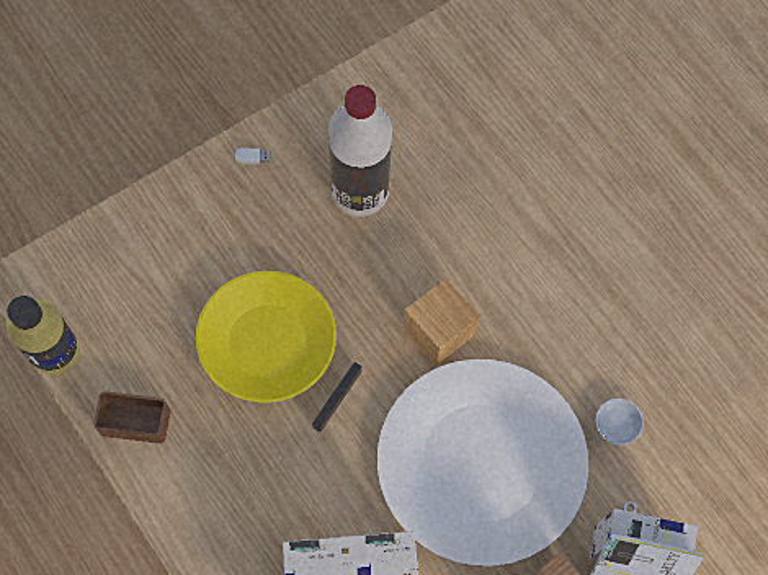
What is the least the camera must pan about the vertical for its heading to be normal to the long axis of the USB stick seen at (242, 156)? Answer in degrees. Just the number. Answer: 1
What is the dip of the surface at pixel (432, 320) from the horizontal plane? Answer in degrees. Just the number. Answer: 0
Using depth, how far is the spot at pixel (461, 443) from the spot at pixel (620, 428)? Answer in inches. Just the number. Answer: 7
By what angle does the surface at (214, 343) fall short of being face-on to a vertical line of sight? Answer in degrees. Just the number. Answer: 33
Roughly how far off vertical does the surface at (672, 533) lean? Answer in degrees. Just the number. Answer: 90
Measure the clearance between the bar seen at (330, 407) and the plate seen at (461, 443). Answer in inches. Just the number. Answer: 2
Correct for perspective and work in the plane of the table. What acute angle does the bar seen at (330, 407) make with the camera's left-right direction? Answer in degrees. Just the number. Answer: 57
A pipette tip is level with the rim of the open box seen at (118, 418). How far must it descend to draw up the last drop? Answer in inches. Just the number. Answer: 1
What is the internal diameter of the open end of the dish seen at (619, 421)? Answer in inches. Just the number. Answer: 2
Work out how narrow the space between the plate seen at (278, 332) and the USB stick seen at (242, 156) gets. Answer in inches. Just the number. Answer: 6
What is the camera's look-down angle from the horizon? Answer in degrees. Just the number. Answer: 68
